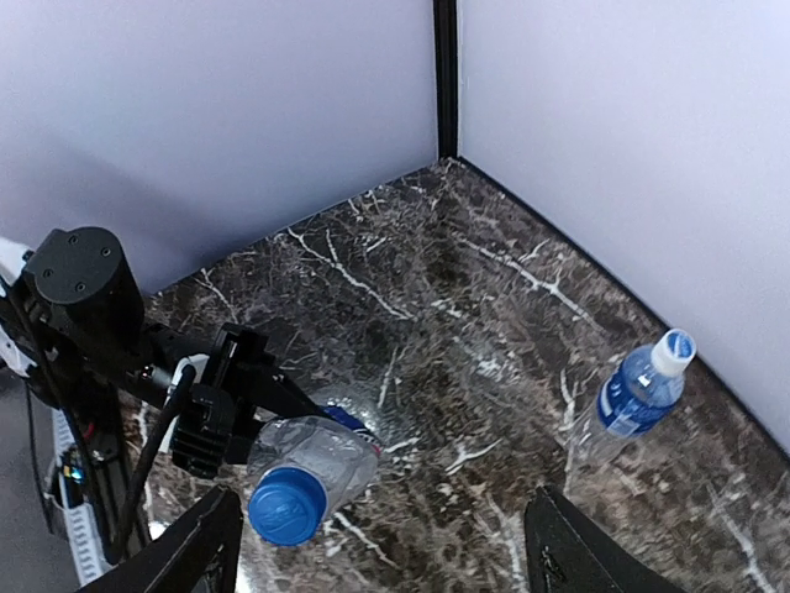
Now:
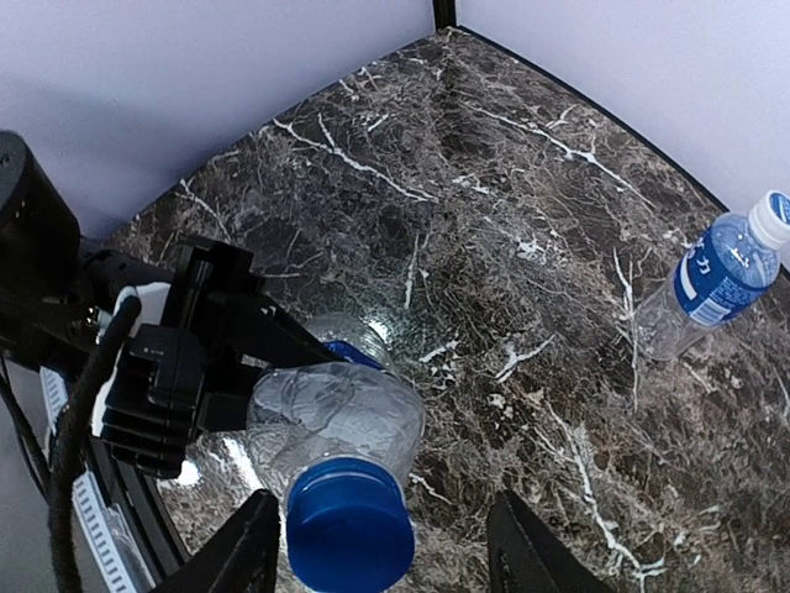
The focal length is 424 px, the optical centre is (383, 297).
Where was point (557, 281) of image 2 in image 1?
[508, 395]
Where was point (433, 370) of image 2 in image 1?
[395, 459]
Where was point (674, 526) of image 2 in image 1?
out of view
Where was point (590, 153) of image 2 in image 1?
[554, 285]
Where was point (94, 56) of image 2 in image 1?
[144, 148]
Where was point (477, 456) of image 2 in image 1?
[423, 532]
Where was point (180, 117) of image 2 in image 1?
[209, 214]
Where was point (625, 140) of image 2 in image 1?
[587, 273]
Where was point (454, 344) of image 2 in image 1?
[415, 440]
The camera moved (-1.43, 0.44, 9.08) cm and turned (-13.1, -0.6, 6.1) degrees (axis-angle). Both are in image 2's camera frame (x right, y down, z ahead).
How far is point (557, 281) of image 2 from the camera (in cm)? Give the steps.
Same point in image 1: (508, 395)
Lens distortion: too large to triangulate
Estimated depth ≈ 39.6 cm
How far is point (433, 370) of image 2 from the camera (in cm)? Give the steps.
Same point in image 1: (395, 459)
Lens distortion: too large to triangulate
Estimated depth ≈ 37.9 cm
